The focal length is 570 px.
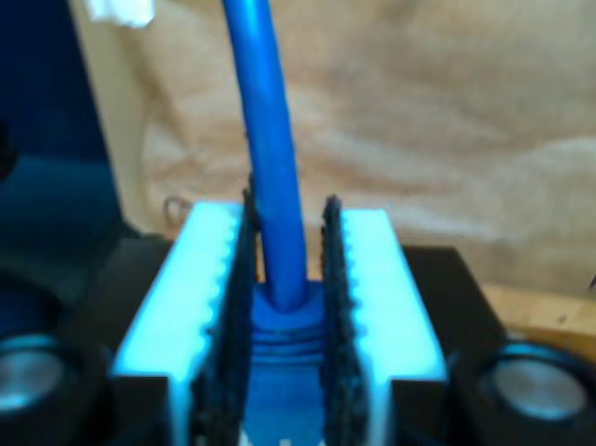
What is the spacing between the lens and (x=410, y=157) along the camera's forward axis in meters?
0.430

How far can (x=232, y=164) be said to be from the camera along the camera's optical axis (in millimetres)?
463

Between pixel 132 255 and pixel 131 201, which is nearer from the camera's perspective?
pixel 132 255

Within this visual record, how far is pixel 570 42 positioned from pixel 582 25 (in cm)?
1.2

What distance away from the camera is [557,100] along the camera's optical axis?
0.378 meters

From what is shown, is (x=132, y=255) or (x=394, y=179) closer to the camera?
(x=132, y=255)

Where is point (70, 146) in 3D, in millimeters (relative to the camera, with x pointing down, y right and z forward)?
(-77, -227, 575)

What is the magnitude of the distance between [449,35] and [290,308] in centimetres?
30.6

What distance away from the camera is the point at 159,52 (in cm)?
42.3

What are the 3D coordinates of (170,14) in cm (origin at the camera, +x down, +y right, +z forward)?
(-14.7, -9.0, 40.5)

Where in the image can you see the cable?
(270, 139)

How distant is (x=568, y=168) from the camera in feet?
1.344

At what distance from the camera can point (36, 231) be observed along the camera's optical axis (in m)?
1.118

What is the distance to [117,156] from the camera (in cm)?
50.6

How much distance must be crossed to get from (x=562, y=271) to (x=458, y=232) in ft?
0.308

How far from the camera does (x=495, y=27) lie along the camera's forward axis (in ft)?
1.167

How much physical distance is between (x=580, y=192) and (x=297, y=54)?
23.0 cm
